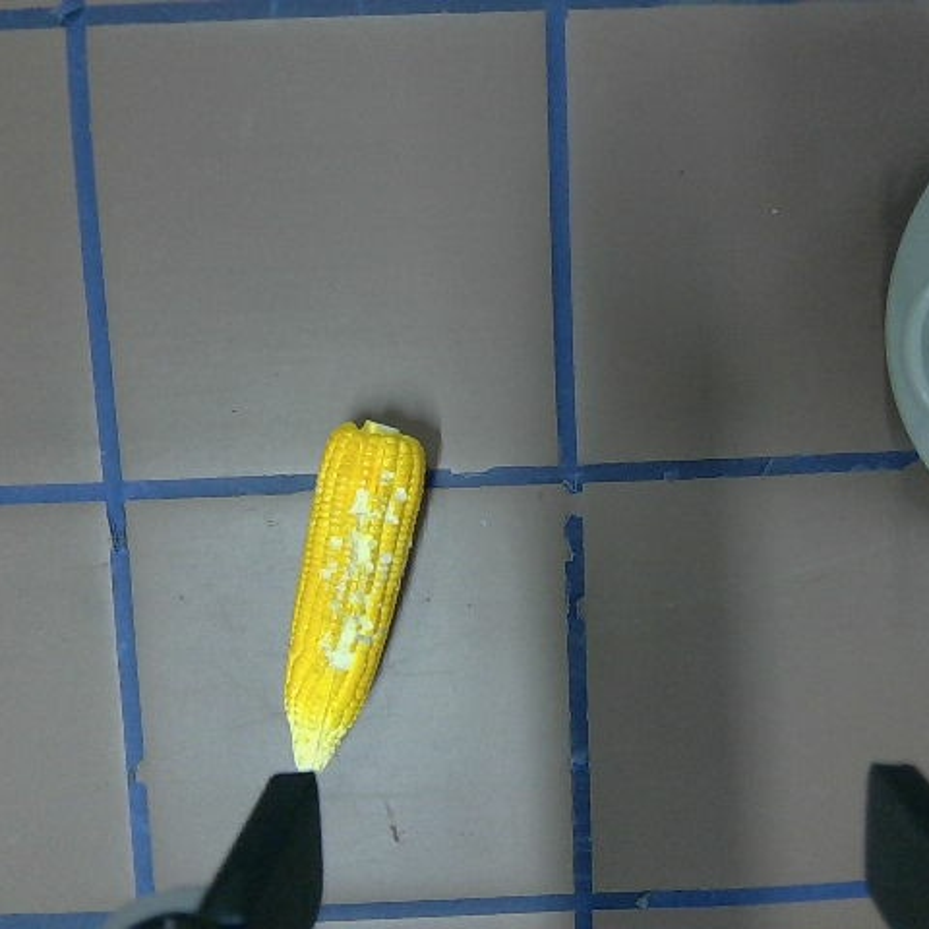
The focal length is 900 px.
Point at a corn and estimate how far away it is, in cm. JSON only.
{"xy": [370, 482], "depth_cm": 42.4}
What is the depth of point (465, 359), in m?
0.465
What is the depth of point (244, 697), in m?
0.483
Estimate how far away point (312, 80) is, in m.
0.450
